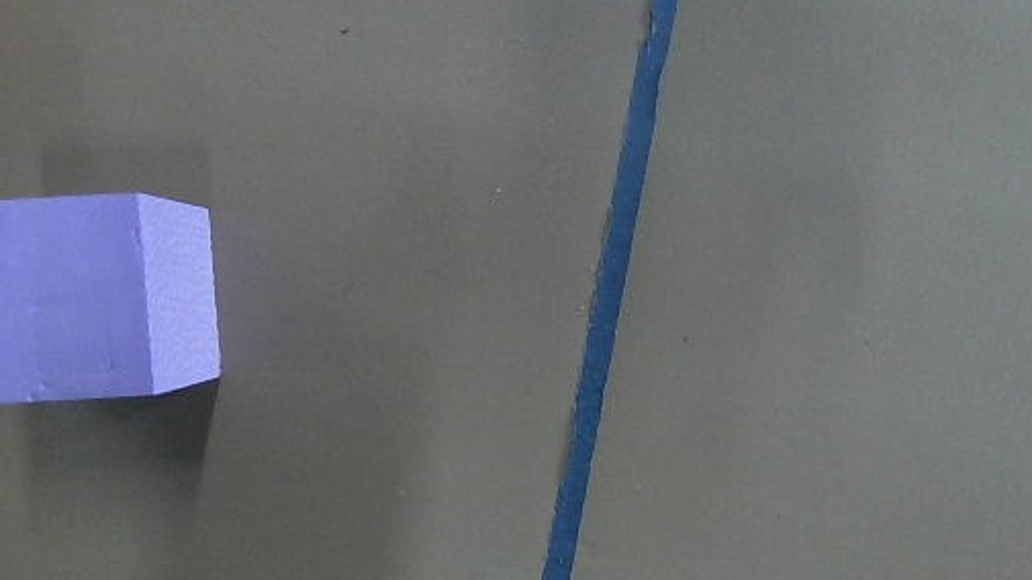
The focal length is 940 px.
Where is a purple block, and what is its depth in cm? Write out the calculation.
Pixel: (76, 299)
Opposite edges: (75, 194), (87, 398)
Size in the image = √((87 - 75)² + (398 - 194)²) = 204 px
Actual size ≈ 6.1 cm
Distance = focal length × actual size / size in the image = 940 × 6.1 / 204 = 28.1 cm
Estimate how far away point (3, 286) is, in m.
0.281
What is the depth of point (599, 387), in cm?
34.0
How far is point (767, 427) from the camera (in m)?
0.339
